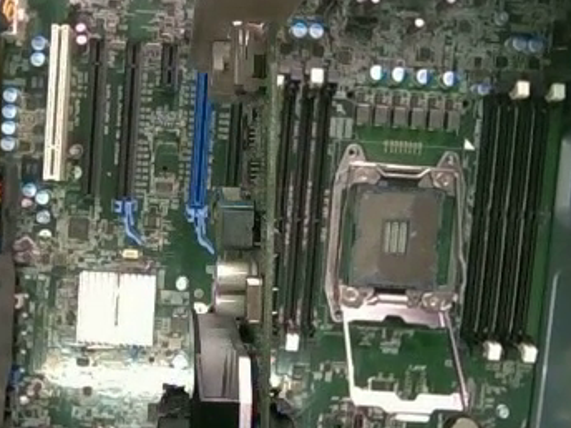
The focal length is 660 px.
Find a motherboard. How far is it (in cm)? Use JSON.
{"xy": [405, 115], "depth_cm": 37.1}
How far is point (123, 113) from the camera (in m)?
0.37
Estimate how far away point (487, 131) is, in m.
0.37
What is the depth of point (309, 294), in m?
0.38
